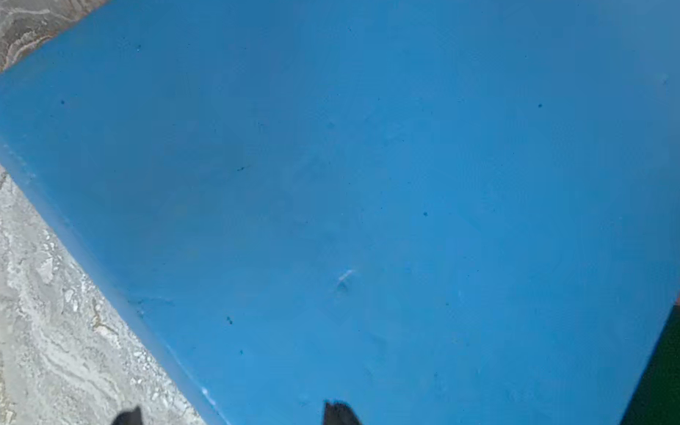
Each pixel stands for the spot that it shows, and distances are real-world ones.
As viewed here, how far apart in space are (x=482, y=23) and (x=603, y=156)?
8.5 centimetres

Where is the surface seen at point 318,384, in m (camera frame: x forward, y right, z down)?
(0.167, -0.009, 0.051)

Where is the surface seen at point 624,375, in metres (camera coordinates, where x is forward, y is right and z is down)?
(0.252, 0.116, 0.062)

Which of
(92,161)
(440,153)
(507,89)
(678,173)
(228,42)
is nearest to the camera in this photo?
(92,161)

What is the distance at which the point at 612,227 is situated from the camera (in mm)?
254

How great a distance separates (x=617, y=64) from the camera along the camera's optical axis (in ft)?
0.867

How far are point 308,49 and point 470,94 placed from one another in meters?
0.075

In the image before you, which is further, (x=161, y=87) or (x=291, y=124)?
(x=291, y=124)

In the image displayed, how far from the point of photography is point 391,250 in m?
0.185

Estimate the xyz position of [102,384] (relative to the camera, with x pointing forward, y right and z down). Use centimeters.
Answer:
(23.4, -11.7, 7.9)

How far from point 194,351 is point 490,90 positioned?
0.152 meters

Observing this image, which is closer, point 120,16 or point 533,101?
point 120,16

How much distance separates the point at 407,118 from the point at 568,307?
10.4cm

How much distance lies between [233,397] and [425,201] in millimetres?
94

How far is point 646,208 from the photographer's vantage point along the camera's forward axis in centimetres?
26.9

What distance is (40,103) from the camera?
0.120 meters

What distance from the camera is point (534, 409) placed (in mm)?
220

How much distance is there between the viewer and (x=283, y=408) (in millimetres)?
160

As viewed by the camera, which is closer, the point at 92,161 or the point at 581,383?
the point at 92,161

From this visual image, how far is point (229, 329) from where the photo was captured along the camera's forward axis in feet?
0.494

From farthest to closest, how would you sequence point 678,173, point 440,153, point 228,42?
point 678,173 → point 440,153 → point 228,42

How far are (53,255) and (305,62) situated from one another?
155 mm

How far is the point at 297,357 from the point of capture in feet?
0.535
